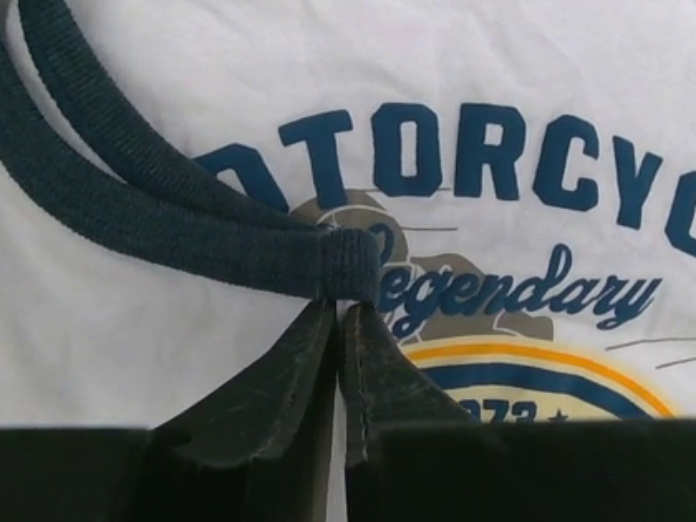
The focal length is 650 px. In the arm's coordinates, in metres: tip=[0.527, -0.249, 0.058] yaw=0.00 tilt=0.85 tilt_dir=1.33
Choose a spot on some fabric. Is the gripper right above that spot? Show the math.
Fabric: pixel (582, 108)
Spot straight below the gripper: (316, 293)
Offset right in the image ≈ 0.080 m
Offset up in the image ≈ 0.053 m
Image right, in the arm's axes = (cos(yaw), sin(yaw)) = (cos(0.00), sin(0.00)) = (1.000, 0.000)
Image up, in the arm's axes = (-sin(yaw), cos(yaw)) = (0.000, 1.000)
Move = offset right × image right + offset up × image up = 0.080 × (1.000, 0.000) + 0.053 × (0.000, 1.000) = (0.080, 0.053) m
Target = tip + move = (0.527, -0.249) + (0.080, 0.053) = (0.607, -0.196) m
Length of the move = √(0.080² + 0.053²) = 0.096 m
Lined up (within 0.02 m)? 0.096 ≥ 0.02, so no
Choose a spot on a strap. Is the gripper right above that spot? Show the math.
Strap: pixel (169, 216)
Spot straight below the gripper: (316, 293)
Offset right in the image ≈ -0.038 m
Offset up in the image ≈ 0.023 m
Image right, in the arm's axes = (cos(yaw), sin(yaw)) = (cos(0.00), sin(0.00)) = (1.000, 0.000)
Image up, in the arm's axes = (-sin(yaw), cos(yaw)) = (0.000, 1.000)
Move = offset right × image right + offset up × image up = -0.038 × (1.000, 0.000) + 0.023 × (0.000, 1.000) = (-0.038, 0.023) m
Target = tip + move = (0.527, -0.249) + (-0.038, 0.023) = (0.489, -0.226) m
Length of the move = √((-0.038)² + 0.023²) = 0.044 m
Lined up (within 0.02 m)? 0.044 ≥ 0.02, so no
